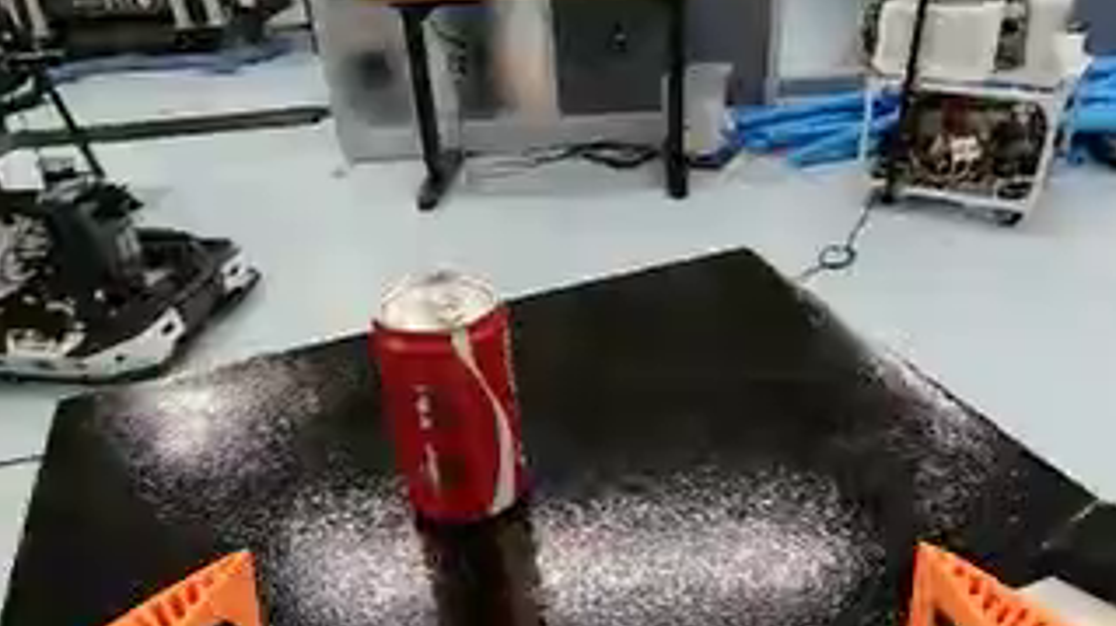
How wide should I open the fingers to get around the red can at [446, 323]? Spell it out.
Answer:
Five centimetres.
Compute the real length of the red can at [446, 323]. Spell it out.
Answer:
Eleven centimetres.
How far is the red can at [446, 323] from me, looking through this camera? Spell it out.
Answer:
Thirty-three centimetres.
